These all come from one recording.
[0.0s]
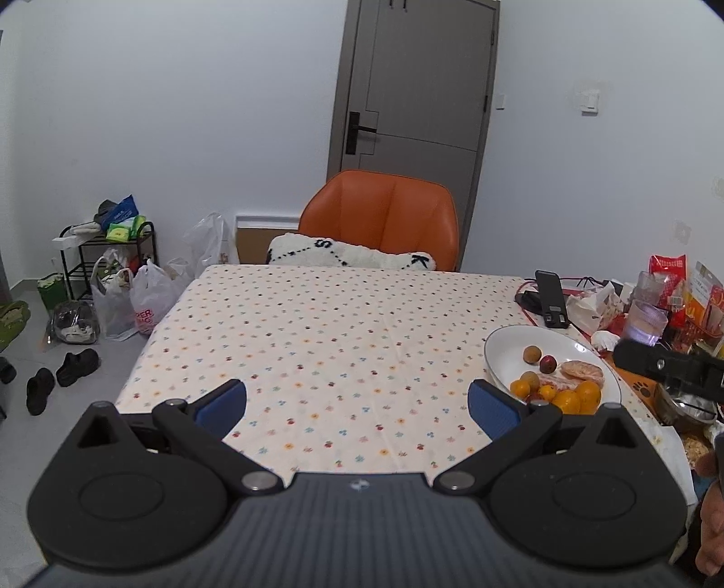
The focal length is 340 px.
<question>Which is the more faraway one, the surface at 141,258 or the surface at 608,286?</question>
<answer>surface at 141,258</answer>
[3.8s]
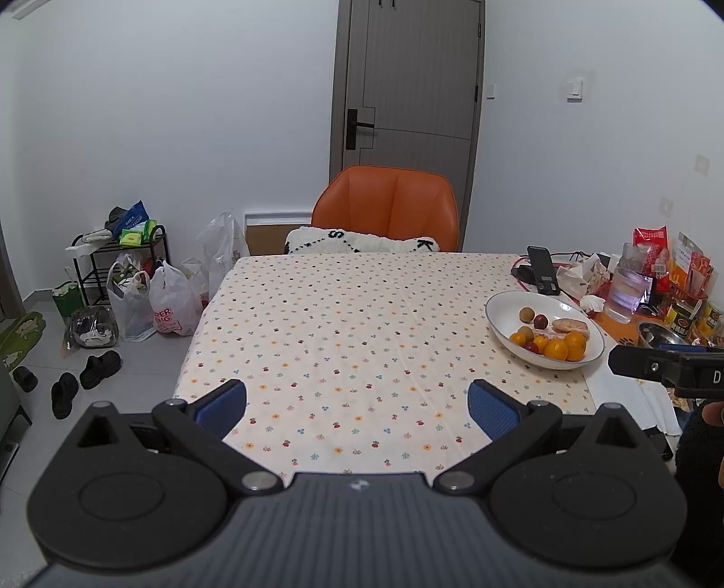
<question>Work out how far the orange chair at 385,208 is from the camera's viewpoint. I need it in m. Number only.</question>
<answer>1.089</answer>
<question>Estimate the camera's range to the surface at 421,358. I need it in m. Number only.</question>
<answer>0.444</answer>
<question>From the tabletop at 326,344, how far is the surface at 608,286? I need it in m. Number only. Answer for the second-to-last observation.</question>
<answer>0.553</answer>
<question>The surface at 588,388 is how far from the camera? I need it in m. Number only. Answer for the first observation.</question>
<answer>0.332</answer>
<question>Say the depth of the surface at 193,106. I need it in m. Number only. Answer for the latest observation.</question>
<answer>1.475</answer>
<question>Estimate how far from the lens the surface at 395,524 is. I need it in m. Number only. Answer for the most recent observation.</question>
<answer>0.047</answer>
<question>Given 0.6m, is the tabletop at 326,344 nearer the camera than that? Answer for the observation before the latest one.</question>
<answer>yes</answer>
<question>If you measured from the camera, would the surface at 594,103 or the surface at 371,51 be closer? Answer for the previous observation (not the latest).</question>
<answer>surface at 594,103</answer>
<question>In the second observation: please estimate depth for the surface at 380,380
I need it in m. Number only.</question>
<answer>0.404</answer>
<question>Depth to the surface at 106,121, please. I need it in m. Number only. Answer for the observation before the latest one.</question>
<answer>1.320</answer>
